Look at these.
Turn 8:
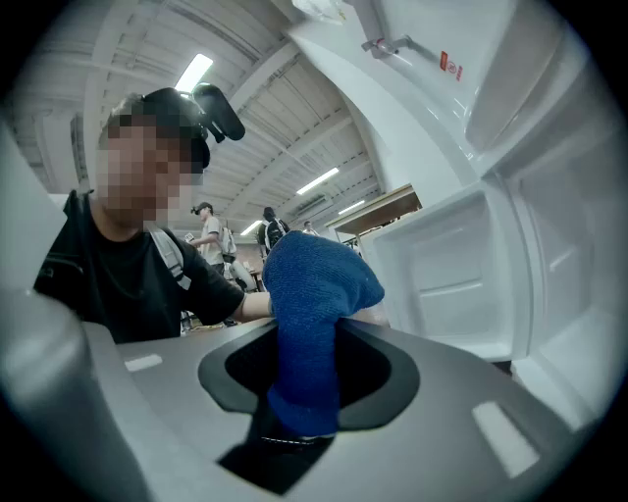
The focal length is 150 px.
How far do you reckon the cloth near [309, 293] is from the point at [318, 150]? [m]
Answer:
3.57 m
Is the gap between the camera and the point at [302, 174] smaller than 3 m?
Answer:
No
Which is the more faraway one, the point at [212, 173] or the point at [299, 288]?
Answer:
The point at [212, 173]
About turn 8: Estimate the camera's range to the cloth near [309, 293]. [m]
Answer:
0.09 m
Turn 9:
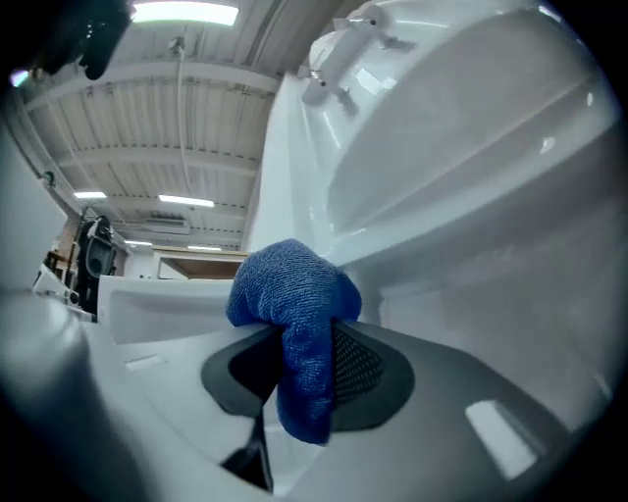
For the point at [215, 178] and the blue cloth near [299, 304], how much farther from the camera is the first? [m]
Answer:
2.53 m
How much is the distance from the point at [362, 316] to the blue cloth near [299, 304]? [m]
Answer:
0.09 m
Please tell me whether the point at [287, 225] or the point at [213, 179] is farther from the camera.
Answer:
The point at [213, 179]
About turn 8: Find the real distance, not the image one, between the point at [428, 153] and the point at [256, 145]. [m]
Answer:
3.03 m
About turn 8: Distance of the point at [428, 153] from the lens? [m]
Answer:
0.36 m
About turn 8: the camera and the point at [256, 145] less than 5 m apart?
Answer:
Yes
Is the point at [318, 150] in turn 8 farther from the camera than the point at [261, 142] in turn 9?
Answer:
Yes
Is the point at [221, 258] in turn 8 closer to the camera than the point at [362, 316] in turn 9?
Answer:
No
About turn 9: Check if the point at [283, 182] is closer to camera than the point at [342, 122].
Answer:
No
